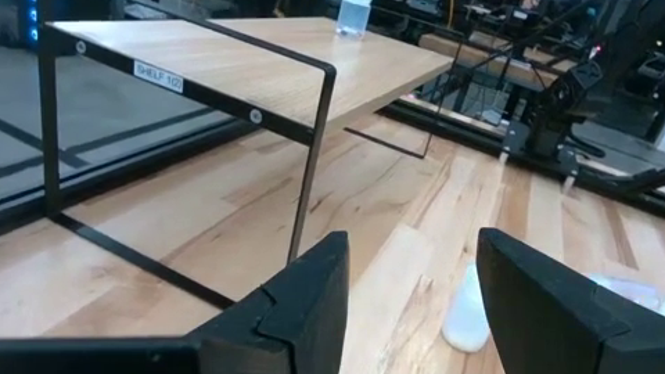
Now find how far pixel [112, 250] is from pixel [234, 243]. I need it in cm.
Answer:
around 8.8 centimeters
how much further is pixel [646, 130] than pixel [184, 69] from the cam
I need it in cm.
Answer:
around 341.7 centimeters
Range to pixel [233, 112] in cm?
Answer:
around 25.9 centimeters
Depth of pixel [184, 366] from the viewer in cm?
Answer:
around 3.7 centimeters
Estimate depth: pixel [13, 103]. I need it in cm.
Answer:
around 241.5 centimeters
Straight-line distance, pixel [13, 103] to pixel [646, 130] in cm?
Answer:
around 458.3 centimeters
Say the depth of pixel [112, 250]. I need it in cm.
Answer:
around 34.5 centimeters
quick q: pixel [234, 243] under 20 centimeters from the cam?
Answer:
no
